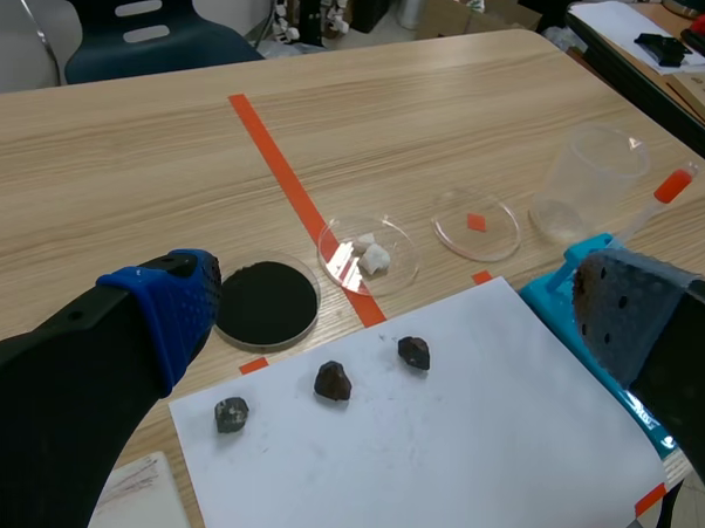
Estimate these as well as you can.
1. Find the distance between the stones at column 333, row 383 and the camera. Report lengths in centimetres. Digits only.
31.8
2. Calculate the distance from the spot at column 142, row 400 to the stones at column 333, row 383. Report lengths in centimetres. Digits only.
23.7
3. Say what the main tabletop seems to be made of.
It seems to be made of light wood or a wood-grain laminate.
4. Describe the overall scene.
Two gripper fingers, one with a blue covering, reach over a light wood-grain table. Dark rocks sit on a white sheet, with round clear dishes, a dish of black material, a clear cup and a blue object nearby. A dark chair and another cluttered table are visible in the background.
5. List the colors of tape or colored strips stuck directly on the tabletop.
Orange-red only.
